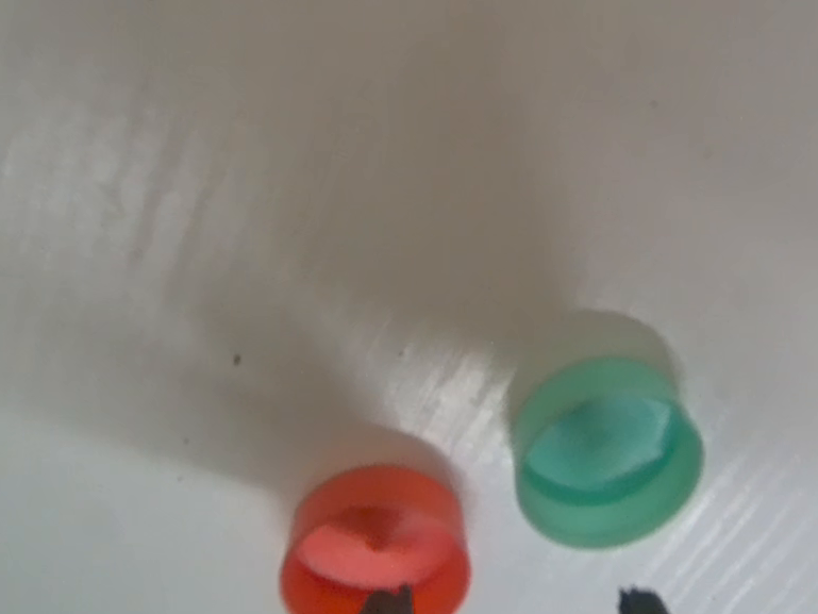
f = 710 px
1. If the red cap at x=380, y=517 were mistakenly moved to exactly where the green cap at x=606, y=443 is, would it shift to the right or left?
right
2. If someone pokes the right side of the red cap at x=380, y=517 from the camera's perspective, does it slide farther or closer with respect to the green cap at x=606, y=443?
farther
